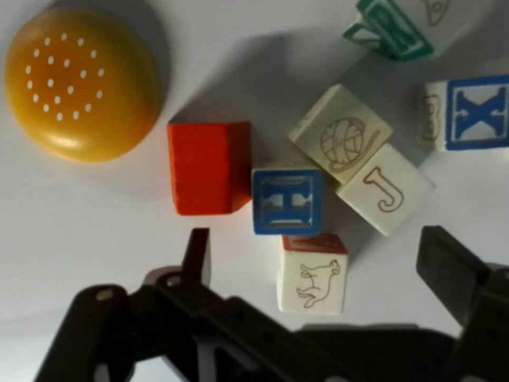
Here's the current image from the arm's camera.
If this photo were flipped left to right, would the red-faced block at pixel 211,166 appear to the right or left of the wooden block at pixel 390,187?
Right
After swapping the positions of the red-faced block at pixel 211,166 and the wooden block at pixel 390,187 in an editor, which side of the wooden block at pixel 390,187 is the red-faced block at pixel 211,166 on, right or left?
Right
